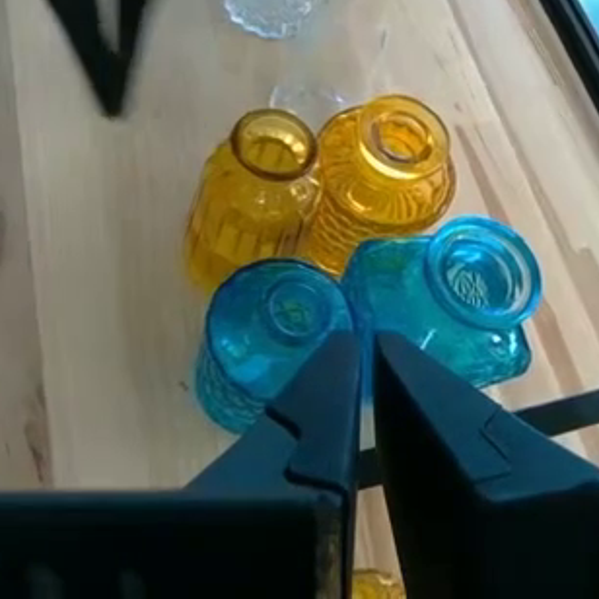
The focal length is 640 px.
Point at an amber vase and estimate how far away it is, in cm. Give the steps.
Pixel: (255, 199)
Edges: (200, 187), (310, 221)
Apparent size = √((310 − 200)² + (221 − 187)²) = 115 px
Real size ≈ 5.3 cm
Distance = focal length × real size ÷ apparent size = 640 × 5.3 ÷ 115 = 29.5 cm
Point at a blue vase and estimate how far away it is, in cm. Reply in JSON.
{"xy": [279, 308], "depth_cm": 24.5}
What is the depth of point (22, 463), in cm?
32.9
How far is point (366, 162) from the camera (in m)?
0.288
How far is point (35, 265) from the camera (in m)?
0.329
